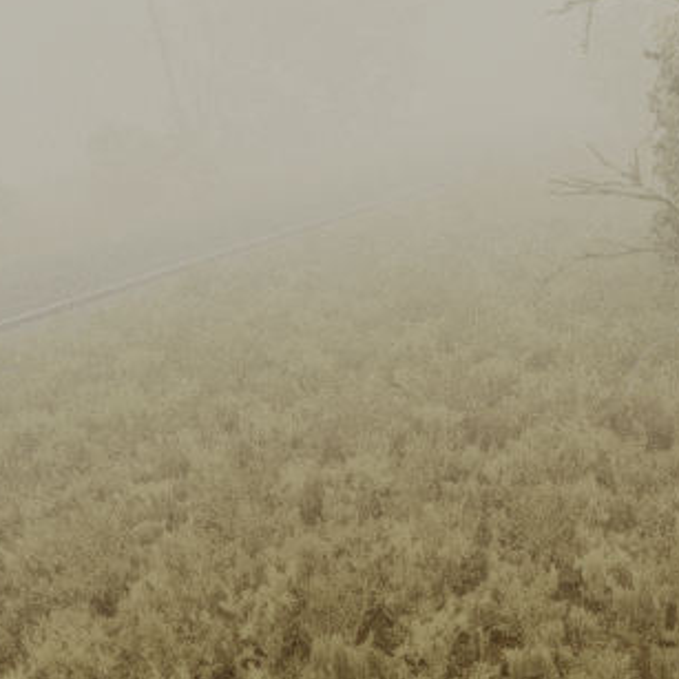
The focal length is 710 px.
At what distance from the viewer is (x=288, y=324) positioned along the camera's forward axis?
10798mm

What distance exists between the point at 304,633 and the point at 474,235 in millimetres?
12415

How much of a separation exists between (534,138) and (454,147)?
18.4 feet

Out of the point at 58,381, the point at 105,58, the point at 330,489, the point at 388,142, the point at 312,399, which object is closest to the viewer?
the point at 330,489

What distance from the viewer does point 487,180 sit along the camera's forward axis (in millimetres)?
21428

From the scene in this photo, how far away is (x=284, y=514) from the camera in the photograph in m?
5.56

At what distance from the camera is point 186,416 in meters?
8.27

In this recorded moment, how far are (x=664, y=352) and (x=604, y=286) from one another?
2.71 m

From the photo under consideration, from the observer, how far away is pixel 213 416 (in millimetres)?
7859

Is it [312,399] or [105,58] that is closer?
[312,399]

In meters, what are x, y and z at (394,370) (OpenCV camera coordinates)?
(0.66, 0.40, 8.26)

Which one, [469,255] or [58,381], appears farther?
[469,255]

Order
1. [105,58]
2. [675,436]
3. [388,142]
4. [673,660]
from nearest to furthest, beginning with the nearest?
[673,660] < [675,436] < [388,142] < [105,58]

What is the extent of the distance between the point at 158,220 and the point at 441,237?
1576 centimetres

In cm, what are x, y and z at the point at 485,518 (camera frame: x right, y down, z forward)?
(121, 149, 567)

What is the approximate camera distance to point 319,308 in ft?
38.6

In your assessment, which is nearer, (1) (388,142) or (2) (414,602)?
(2) (414,602)

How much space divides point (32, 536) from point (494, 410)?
4372mm

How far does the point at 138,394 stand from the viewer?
28.0 ft

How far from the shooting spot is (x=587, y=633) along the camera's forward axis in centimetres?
437

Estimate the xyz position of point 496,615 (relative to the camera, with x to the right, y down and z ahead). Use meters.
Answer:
(1.05, 1.85, 4.48)

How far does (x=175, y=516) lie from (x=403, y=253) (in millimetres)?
9375
